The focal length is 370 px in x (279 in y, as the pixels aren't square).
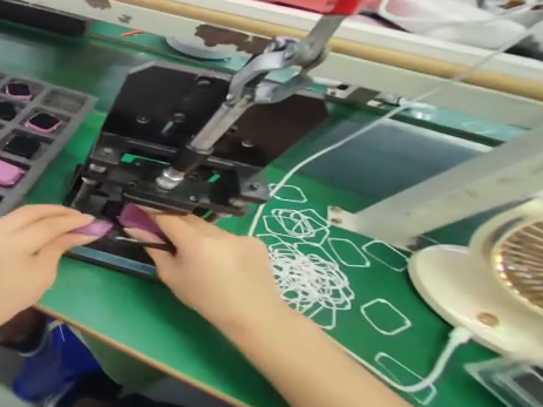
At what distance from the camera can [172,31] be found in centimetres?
39.8

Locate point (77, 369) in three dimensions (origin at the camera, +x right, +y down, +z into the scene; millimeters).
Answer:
(-279, 376, 622)

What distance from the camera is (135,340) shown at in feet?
1.215

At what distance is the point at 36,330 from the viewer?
0.722m

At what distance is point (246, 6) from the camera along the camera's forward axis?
394 millimetres

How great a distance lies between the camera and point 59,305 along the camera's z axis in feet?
1.123

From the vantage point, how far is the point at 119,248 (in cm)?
40.1

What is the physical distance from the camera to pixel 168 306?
0.407 metres

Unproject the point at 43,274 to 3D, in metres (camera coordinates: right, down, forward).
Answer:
(-0.154, 0.082, 0.272)

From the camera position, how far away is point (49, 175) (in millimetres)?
406

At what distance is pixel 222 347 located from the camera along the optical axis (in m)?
0.416

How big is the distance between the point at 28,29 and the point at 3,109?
514mm

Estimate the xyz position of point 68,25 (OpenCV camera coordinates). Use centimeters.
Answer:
(-36.6, -52.2, 72.0)
